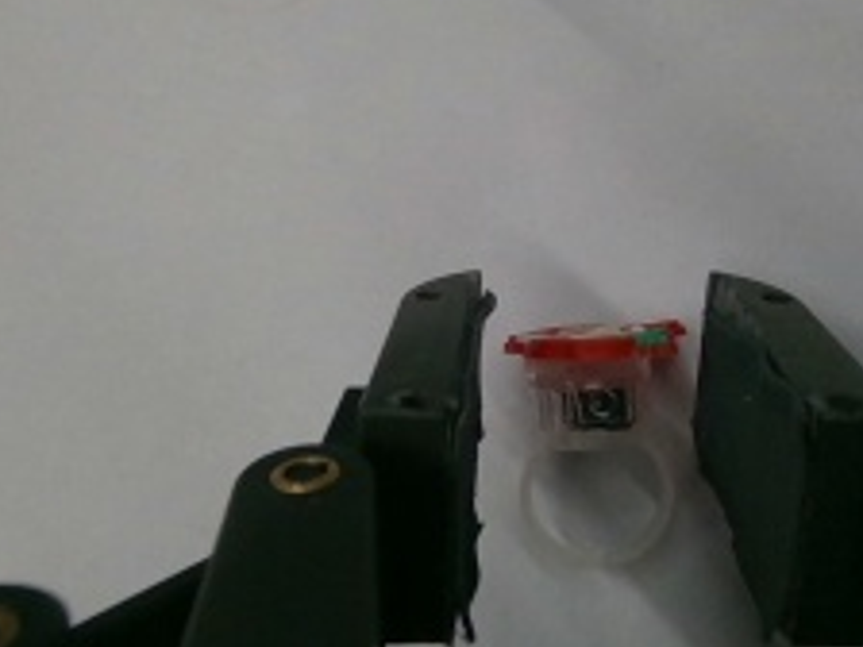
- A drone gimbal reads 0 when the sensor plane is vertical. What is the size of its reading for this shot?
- 66°
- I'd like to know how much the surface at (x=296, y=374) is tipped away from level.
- 0°
